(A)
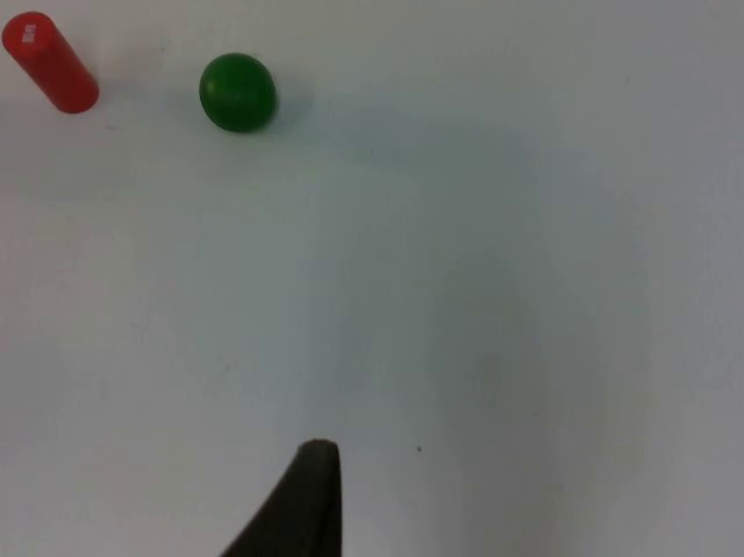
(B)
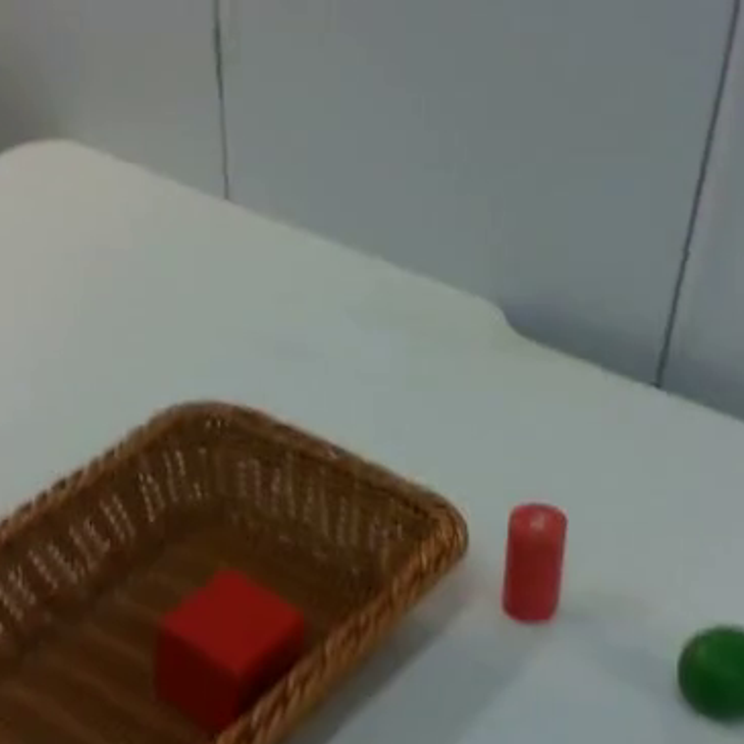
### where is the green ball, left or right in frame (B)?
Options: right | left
right

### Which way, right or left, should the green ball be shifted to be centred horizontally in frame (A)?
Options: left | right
right

